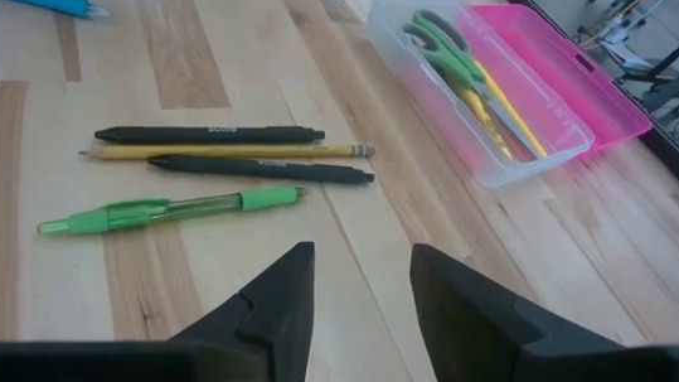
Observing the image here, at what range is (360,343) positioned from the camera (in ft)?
0.720

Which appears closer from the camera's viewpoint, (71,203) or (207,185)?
(71,203)

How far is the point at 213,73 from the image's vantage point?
29.8cm

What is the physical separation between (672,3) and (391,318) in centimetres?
410.7

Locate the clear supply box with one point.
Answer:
(490, 97)

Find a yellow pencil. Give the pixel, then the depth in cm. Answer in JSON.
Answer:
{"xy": [224, 151], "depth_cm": 25.6}

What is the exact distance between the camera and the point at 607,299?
315mm

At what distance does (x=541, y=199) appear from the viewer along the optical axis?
35.7 centimetres

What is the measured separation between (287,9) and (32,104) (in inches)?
9.41

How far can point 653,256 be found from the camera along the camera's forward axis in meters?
0.371

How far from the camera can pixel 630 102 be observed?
462 mm

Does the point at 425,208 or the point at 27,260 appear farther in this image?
the point at 425,208

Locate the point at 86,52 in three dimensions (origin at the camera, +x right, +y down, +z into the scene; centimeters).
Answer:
(-17.0, -9.3, 26.6)

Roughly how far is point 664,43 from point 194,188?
398.2 centimetres

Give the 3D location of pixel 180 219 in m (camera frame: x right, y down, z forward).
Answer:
(-0.087, 0.016, 0.221)

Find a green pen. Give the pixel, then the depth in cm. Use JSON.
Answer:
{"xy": [174, 211], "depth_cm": 21.7}

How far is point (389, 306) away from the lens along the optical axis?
9.44 inches

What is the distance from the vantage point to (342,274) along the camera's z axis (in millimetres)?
240

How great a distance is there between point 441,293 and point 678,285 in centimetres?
39.0

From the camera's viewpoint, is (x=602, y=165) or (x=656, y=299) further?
(x=602, y=165)
